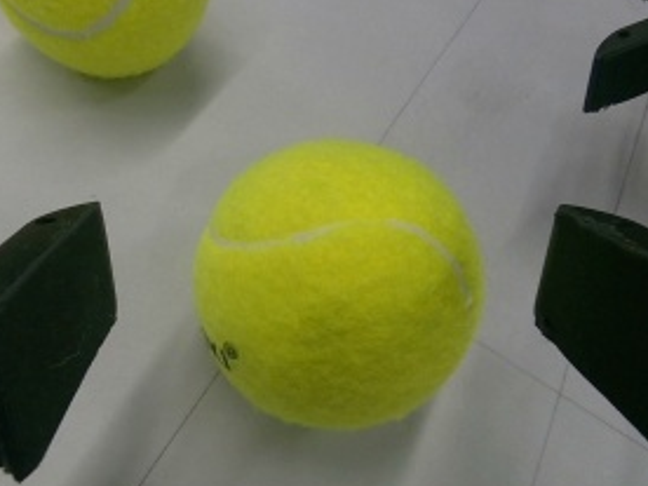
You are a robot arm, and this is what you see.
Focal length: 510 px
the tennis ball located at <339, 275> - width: 6 cm
